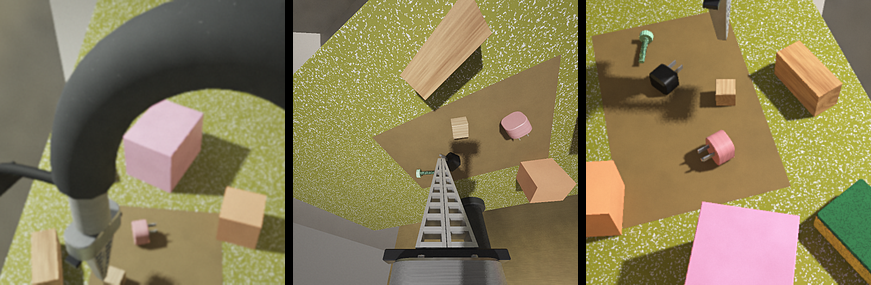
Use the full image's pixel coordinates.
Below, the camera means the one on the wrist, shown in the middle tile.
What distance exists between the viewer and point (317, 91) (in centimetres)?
18.9

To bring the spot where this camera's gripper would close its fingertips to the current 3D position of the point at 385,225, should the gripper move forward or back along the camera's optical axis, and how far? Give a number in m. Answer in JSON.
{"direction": "forward", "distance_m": 0.389}

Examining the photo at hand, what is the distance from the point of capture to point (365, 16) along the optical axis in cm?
13.6

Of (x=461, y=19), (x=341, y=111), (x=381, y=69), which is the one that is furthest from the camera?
(x=341, y=111)

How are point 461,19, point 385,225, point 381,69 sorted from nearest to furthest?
point 461,19 < point 381,69 < point 385,225

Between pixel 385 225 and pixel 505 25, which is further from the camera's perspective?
pixel 385 225

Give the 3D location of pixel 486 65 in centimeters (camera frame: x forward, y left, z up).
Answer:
(16.3, -6.7, 10.0)

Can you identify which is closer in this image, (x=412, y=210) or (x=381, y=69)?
(x=381, y=69)

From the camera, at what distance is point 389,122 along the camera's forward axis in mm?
221

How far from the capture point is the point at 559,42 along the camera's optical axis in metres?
0.15

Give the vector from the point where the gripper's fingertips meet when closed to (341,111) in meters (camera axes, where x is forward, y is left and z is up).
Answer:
(0.047, 0.164, 0.076)

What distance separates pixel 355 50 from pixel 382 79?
41 millimetres

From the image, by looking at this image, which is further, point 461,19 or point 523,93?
point 523,93

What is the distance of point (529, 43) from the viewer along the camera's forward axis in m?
0.15

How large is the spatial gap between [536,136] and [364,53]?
0.993 ft

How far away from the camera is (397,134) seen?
0.24 m

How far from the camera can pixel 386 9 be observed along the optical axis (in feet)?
0.44

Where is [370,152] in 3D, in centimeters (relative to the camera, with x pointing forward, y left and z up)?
(26.8, 14.0, -2.1)

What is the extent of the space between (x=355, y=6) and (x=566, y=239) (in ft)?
4.62

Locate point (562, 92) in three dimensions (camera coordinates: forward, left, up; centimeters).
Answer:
(18.2, -18.4, 7.2)

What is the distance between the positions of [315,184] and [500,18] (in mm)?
530

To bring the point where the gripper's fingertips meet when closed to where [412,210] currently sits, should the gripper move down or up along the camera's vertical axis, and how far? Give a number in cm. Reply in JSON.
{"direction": "down", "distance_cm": 22.3}

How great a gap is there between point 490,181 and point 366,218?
1.638 ft

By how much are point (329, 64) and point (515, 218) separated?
28.77 inches

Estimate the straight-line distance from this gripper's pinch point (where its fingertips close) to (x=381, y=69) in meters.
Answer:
0.15

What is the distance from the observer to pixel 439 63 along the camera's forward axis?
0.12 m

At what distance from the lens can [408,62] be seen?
163 millimetres
